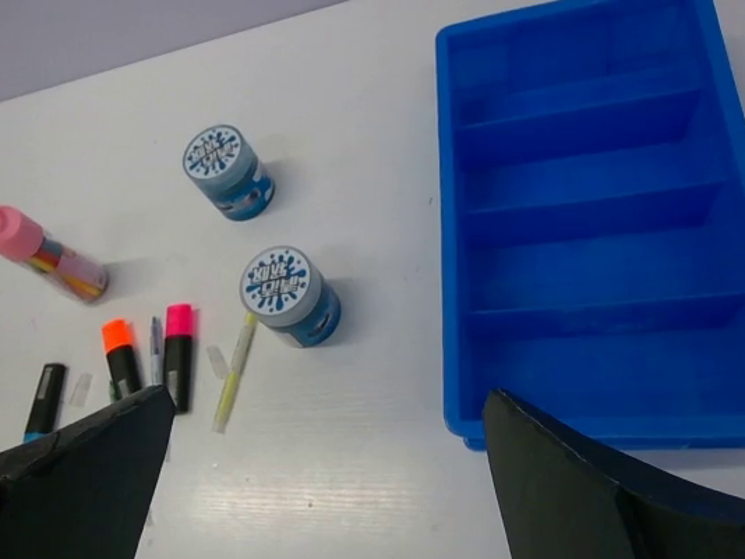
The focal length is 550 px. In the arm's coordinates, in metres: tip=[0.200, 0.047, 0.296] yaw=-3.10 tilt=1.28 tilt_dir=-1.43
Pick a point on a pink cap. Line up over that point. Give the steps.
Pink cap: at (13, 233)
Going straight down, the gripper lands at: (463, 499)
Gap right in the image ≈ -0.351 m
Gap up in the image ≈ 0.218 m
Image right, in the arm's axes = (cos(yaw), sin(yaw)) = (cos(-3.10), sin(-3.10)) = (-0.999, -0.042)
Image up, in the arm's axes = (-sin(yaw), cos(yaw)) = (0.042, -0.999)
Move = gap right × image right + gap up × image up = -0.351 × (-0.999, -0.042) + 0.218 × (0.042, -0.999) = (0.360, -0.203) m
Goal = tip + move = (0.200, 0.047) + (0.360, -0.203) = (0.560, -0.156) m
Length of the move = √(0.360² + (-0.203)²) = 0.413 m
Already lined up (within 0.02 m)? 0.413 ≥ 0.02, so no
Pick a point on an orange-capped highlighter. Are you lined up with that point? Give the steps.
Orange-capped highlighter: at (117, 335)
Going straight down, the gripper lands at: (463, 499)
Gap right in the image ≈ -0.318 m
Gap up in the image ≈ 0.159 m
Image right, in the arm's axes = (cos(yaw), sin(yaw)) = (cos(-3.10), sin(-3.10)) = (-0.999, -0.042)
Image up, in the arm's axes = (-sin(yaw), cos(yaw)) = (0.042, -0.999)
Move = gap right × image right + gap up × image up = -0.318 × (-0.999, -0.042) + 0.159 × (0.042, -0.999) = (0.324, -0.145) m
Goal = tip + move = (0.200, 0.047) + (0.324, -0.145) = (0.524, -0.098) m
Length of the move = √(0.324² + (-0.145)²) = 0.355 m
Lined up (within 0.02 m)? 0.355 ≥ 0.02, so no
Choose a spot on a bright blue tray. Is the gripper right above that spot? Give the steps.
Bright blue tray: at (610, 258)
Going straight down, the gripper lands at: (463, 499)
Gap right in the image ≈ 0.127 m
Gap up in the image ≈ 0.175 m
Image right, in the arm's axes = (cos(yaw), sin(yaw)) = (cos(-3.10), sin(-3.10)) = (-0.999, -0.042)
Image up, in the arm's axes = (-sin(yaw), cos(yaw)) = (0.042, -0.999)
Move = gap right × image right + gap up × image up = 0.127 × (-0.999, -0.042) + 0.175 × (0.042, -0.999) = (-0.120, -0.180) m
Goal = tip + move = (0.200, 0.047) + (-0.120, -0.180) = (0.080, -0.133) m
Length of the move = √((-0.120)² + (-0.180)²) = 0.216 m
Lined up (within 0.02 m)? 0.216 ≥ 0.02, so no
